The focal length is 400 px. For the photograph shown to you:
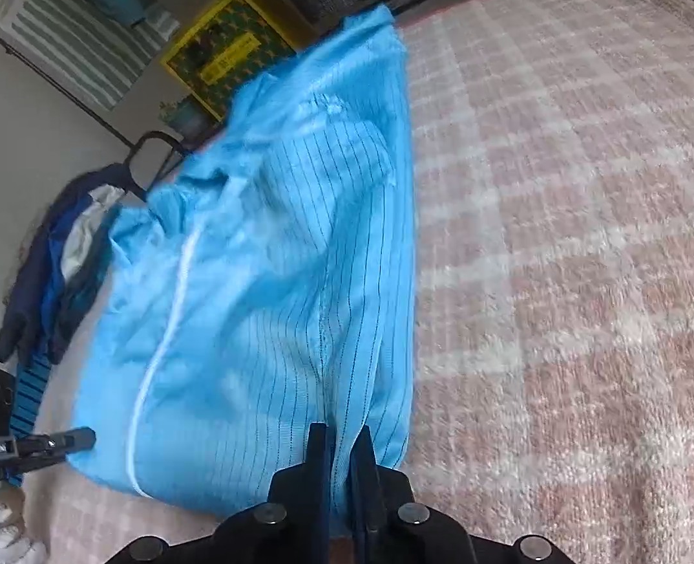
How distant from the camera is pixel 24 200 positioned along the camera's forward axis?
5.967 ft

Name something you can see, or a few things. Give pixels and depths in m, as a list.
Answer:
- yellow crate (225, 50): 0.853 m
- blanket (621, 269): 0.116 m

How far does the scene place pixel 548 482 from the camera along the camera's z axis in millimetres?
93

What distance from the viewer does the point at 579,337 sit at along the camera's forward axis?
113 millimetres

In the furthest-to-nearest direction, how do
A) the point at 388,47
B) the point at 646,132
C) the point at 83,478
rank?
the point at 388,47 → the point at 83,478 → the point at 646,132

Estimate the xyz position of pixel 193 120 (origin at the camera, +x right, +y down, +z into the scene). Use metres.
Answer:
(-0.458, -0.505, 1.087)

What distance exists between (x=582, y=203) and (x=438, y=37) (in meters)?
0.270

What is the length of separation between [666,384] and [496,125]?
0.524 ft

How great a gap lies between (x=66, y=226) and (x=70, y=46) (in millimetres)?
795

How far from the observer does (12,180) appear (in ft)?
5.539

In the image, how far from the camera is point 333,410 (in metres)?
0.110

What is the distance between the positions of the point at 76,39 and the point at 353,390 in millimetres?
1334

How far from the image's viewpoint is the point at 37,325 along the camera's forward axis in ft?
1.618

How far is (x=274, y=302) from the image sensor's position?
0.178m

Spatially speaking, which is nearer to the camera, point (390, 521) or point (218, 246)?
point (390, 521)

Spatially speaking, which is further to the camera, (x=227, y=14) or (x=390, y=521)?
(x=227, y=14)

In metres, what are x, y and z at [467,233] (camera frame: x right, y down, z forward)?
(0.052, -0.021, 0.166)

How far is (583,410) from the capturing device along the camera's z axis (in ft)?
0.327
